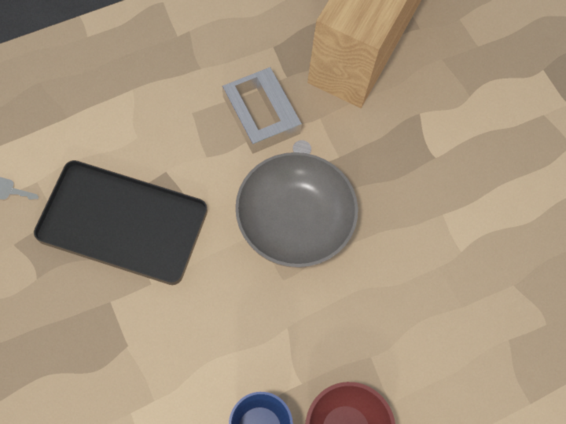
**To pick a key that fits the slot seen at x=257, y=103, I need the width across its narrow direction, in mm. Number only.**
26

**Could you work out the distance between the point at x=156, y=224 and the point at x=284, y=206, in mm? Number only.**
130

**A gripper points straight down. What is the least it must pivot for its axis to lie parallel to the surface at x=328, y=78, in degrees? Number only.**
0

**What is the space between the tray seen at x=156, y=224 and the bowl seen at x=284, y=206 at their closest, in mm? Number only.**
35

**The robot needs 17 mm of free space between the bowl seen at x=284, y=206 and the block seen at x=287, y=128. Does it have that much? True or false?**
true

